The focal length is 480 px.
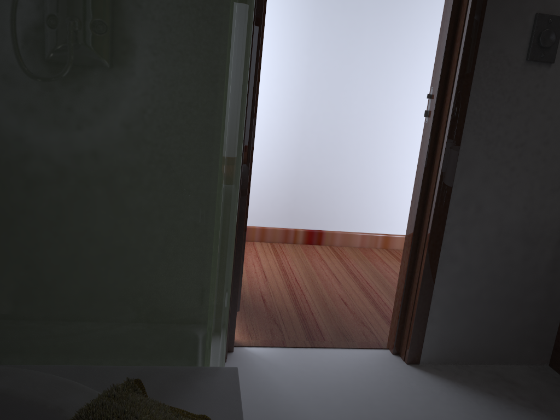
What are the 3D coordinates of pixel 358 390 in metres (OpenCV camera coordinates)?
(0.29, 0.67, 1.81)

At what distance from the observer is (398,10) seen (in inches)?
127

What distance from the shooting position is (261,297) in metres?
2.52

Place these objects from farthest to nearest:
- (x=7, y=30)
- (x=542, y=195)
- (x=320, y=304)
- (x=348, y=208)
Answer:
(x=348, y=208), (x=320, y=304), (x=542, y=195), (x=7, y=30)

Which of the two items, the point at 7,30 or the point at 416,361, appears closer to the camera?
the point at 7,30

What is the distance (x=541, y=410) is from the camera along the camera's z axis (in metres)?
1.80

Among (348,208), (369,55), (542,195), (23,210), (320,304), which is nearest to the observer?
(23,210)

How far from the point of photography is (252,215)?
134 inches

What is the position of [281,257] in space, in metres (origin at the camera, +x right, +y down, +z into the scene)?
(0.01, 0.31, 3.17)

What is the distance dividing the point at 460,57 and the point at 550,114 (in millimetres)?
431

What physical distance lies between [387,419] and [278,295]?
1023mm

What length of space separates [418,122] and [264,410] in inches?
95.8

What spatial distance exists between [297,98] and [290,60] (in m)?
0.25

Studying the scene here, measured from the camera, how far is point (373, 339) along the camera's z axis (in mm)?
2200

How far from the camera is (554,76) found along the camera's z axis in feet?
5.94

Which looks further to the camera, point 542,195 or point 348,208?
point 348,208

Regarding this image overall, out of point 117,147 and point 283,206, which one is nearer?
point 117,147

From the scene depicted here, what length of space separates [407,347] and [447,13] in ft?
4.34

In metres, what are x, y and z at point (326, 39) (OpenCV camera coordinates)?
(0.30, -1.12, 3.19)

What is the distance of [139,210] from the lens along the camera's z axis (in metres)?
0.96

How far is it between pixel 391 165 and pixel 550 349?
169 cm

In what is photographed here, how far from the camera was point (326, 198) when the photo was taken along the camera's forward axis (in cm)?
346

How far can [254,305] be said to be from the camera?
2.41m
